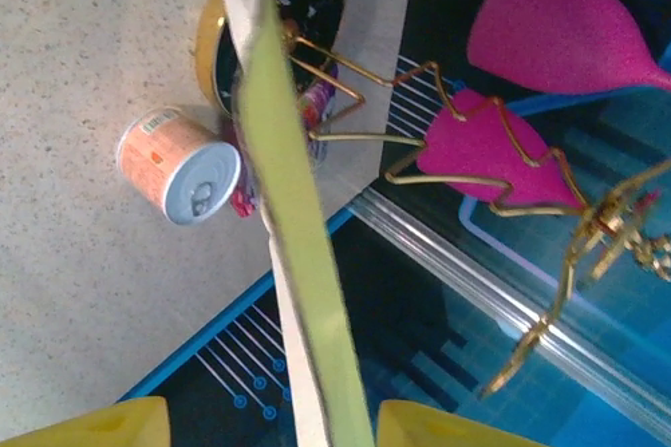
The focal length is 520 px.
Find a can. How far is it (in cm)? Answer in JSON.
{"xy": [182, 169], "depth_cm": 37.2}
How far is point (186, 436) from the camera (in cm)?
69.1
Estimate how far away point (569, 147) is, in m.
0.541
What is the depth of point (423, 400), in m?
0.698
